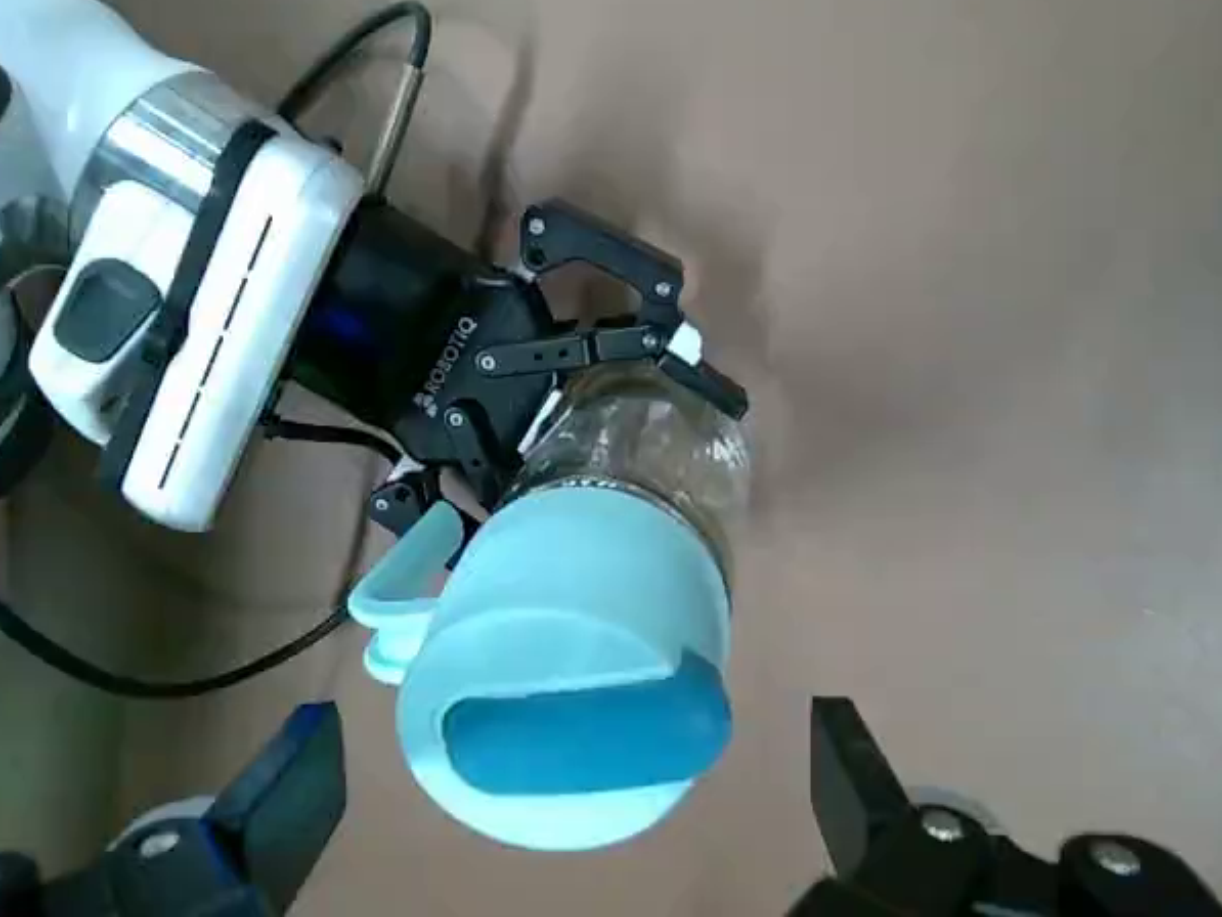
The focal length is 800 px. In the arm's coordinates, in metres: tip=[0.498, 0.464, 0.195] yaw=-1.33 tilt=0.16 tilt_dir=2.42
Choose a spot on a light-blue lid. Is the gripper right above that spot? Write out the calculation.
Light-blue lid: pixel (565, 682)
Where the gripper would land: (583, 706)
Gap right in the image: about 0.000 m
Gap up in the image: about 0.012 m
Image right, in the arm's axes = (cos(yaw), sin(yaw)) = (cos(-1.33), sin(-1.33)) = (0.238, -0.971)
Image up, in the arm's axes = (-sin(yaw), cos(yaw)) = (0.971, 0.238)
Move = gap right * image right + gap up * image up = 0.000 * (0.238, -0.971) + 0.012 * (0.971, 0.238) = (0.012, 0.003) m
Target = tip + move = (0.498, 0.464) + (0.012, 0.003) = (0.510, 0.467) m
Length of the move = sqrt(0.012^2 + 0.003^2) = 0.012 m
Lined up (within 0.02 m)? 0.012 < 0.02, so yes
